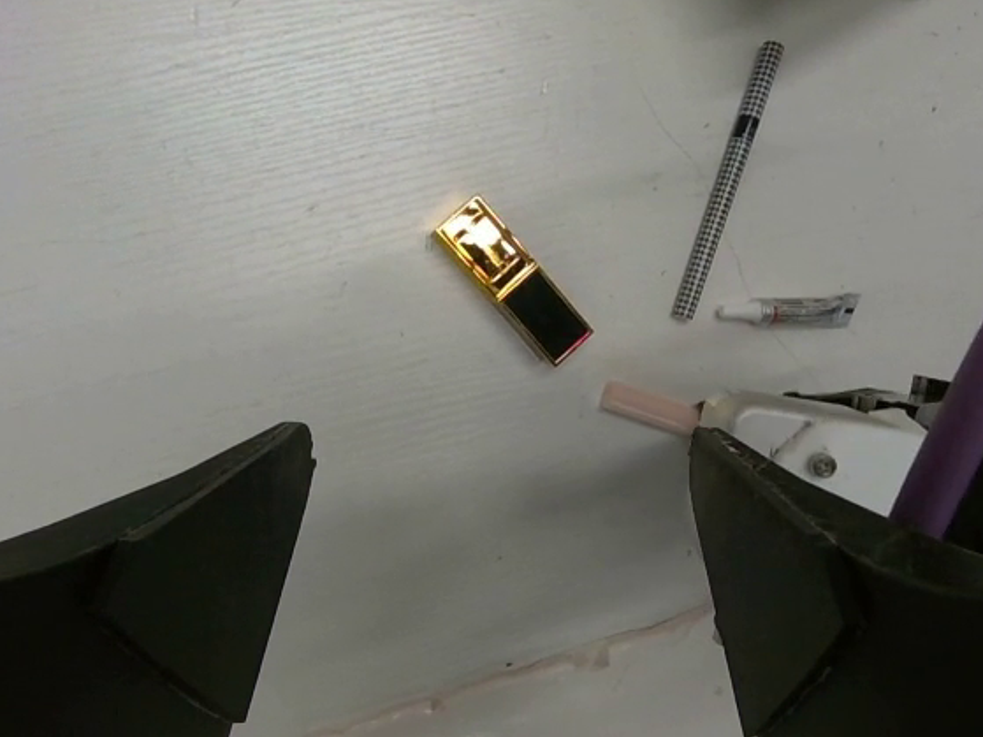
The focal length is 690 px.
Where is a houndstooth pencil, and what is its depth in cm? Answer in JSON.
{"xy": [771, 50], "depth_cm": 30.6}
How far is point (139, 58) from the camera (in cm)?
25.9
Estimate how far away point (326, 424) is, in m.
0.289
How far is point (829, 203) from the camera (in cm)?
32.8
